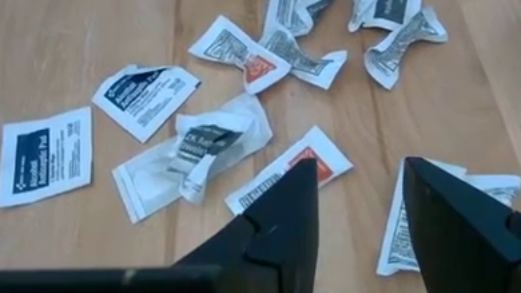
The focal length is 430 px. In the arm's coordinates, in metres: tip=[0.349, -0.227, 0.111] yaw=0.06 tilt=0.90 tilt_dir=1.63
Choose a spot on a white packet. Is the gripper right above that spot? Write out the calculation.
White packet: pixel (44, 157)
Where the gripper would land: (341, 260)
Offset right in the image ≈ -0.166 m
Offset up in the image ≈ 0.058 m
Image right, in the arm's axes = (cos(yaw), sin(yaw)) = (cos(0.06), sin(0.06)) = (0.998, 0.060)
Image up, in the arm's axes = (-sin(yaw), cos(yaw)) = (-0.060, 0.998)
Move = offset right × image right + offset up × image up = -0.166 × (0.998, 0.060) + 0.058 × (-0.060, 0.998) = (-0.169, 0.048) m
New position = tip + move = (0.349, -0.227) + (-0.169, 0.048) = (0.180, -0.179) m
Distance to move = √((-0.169)² + 0.048²) = 0.176 m
Lined up (within 0.02 m)? 0.176 ≥ 0.02, so no
